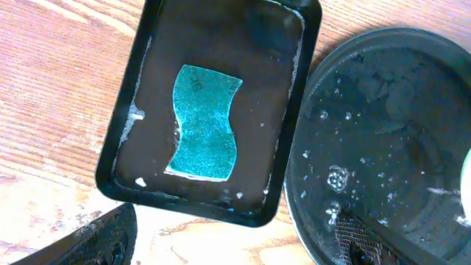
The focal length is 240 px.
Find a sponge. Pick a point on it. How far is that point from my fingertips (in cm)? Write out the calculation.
Where the fingertips would meet: at (235, 217), depth ≈ 9.5 cm
Sponge: at (204, 122), depth ≈ 27.6 cm
Forward = object depth − fingertip depth = 27.6 − 9.5 = 18.1 cm
Right of the fingertips ≈ -3.8 cm
Down from the fingertips ≈ -4.6 cm
Distance = √(forward² + right² + down²) = √(18.1² + (-3.8)² + (-4.6)²) = 19.1 cm
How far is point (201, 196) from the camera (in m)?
0.279
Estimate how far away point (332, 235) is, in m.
0.304
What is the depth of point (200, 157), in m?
0.276
